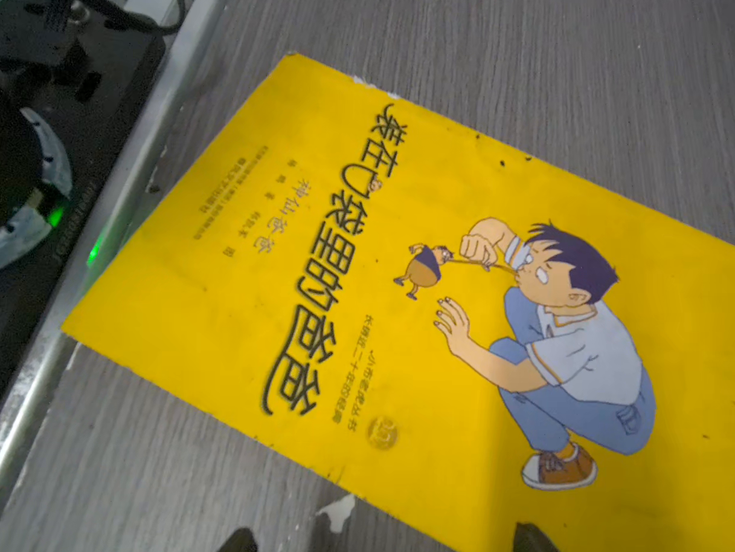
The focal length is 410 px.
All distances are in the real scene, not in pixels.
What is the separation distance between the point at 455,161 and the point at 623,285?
87mm

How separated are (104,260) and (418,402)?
0.126 metres

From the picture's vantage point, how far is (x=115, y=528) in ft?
0.395

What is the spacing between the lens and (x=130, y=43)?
19.4 cm

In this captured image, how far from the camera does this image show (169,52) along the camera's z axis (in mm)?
206

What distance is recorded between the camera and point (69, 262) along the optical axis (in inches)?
6.17

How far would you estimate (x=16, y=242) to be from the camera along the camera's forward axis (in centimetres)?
14.3

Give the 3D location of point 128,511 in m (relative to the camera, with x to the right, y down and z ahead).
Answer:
(-0.072, 0.067, 0.123)

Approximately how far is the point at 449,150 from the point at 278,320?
0.106m

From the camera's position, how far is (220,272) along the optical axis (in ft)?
0.516

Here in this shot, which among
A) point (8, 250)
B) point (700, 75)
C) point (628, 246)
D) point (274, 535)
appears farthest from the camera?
point (700, 75)

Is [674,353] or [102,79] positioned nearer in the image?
[674,353]

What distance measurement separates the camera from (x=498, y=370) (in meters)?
0.145

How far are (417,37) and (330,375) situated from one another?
0.173 metres

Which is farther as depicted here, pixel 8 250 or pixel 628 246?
pixel 628 246

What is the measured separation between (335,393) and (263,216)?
0.074m

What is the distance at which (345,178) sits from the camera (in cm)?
18.0

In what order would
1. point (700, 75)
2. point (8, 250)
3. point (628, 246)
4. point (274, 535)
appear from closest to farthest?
point (274, 535) → point (8, 250) → point (628, 246) → point (700, 75)

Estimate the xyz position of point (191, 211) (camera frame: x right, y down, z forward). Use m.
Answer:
(-0.070, -0.023, 0.168)

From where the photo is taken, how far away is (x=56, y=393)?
13.8 cm

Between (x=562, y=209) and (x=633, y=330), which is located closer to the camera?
(x=633, y=330)

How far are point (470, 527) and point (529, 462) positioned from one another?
29mm

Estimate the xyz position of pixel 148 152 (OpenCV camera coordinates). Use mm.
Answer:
(-91, -47, 180)
